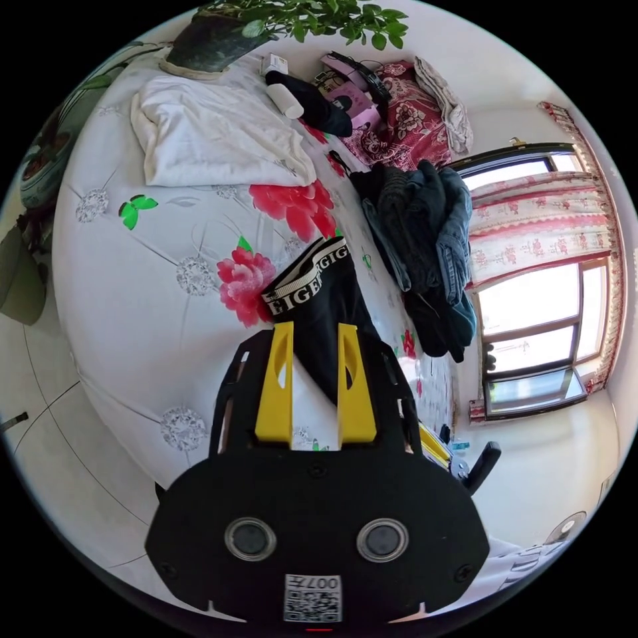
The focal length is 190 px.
- closest to cam between the spot at 460,227 and the spot at 231,209?
= spot at 231,209
- Which is more close to camera, the spot at 444,367 or the spot at 322,167?
= spot at 322,167
- Distance from the spot at 322,167 to the spot at 231,209? (in inches) A rough figure will do.
= 14
- What's the camera's distance to the spot at 224,195? (in inches) A rough figure will do.
= 7
- For this image, determine the depth of the spot at 451,285. (in inches) A rough figure will do.
= 20
- Would you say the spot at 431,286 lies more than 20 in from where the camera is?
= Yep.
- Distance, the spot at 431,286 to the spot at 460,227? (in inches) A rough figure will do.
= 11
